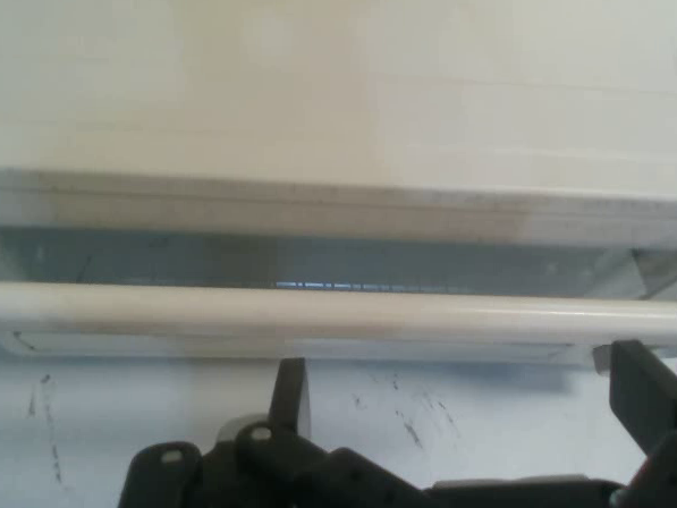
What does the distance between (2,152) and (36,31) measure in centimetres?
6.1

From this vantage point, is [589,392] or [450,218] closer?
[450,218]

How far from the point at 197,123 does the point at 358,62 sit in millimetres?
79

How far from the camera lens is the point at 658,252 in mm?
362

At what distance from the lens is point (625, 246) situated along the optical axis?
0.337 meters

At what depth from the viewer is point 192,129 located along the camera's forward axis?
11.17 inches

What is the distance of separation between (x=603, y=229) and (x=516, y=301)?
0.201ft

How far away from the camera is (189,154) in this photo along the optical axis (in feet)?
0.913

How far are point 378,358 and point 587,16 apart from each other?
0.318 meters

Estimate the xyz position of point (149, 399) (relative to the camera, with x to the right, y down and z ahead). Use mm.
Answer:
(-147, 113, 534)

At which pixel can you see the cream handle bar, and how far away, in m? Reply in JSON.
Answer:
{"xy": [331, 307], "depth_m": 0.283}

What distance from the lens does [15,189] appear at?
27.7cm

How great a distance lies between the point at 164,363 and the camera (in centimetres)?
54.6

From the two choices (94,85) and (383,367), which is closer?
(94,85)

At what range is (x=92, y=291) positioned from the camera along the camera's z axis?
0.272 m

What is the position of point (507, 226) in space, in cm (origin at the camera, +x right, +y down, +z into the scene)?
(7.7, -1.3, 31.6)

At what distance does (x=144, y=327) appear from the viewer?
0.273 meters
